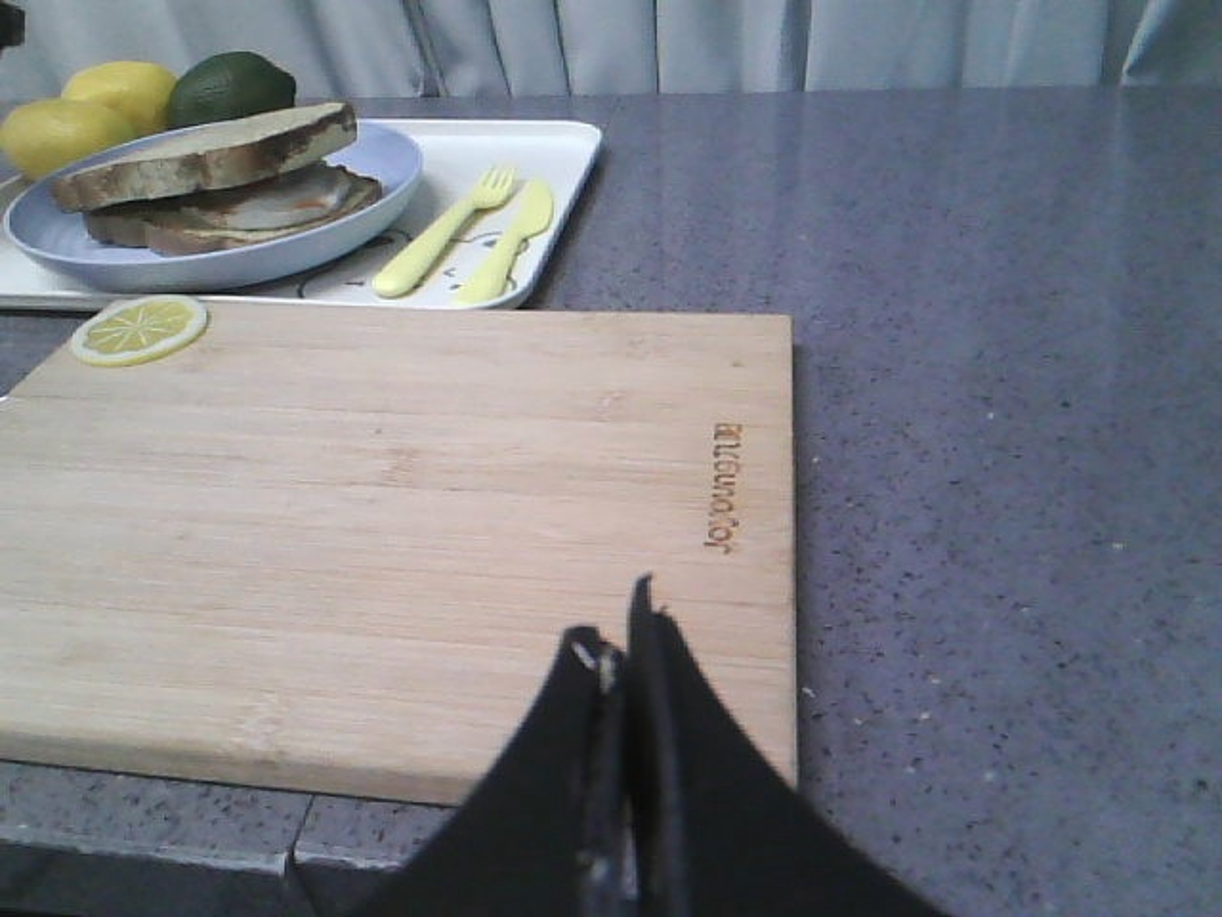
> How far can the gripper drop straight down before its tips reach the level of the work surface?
~13.1 cm
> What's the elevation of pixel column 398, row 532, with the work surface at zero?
~1.6 cm
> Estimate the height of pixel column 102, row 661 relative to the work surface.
~1.6 cm
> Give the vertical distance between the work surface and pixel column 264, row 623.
~1.6 cm
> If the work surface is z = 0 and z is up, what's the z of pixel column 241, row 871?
~0.0 cm
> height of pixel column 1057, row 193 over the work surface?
~0.0 cm
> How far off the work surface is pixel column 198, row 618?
~1.6 cm
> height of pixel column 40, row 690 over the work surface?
~1.5 cm
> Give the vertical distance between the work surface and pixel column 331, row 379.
~1.7 cm
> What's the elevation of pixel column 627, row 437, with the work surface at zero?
~1.7 cm
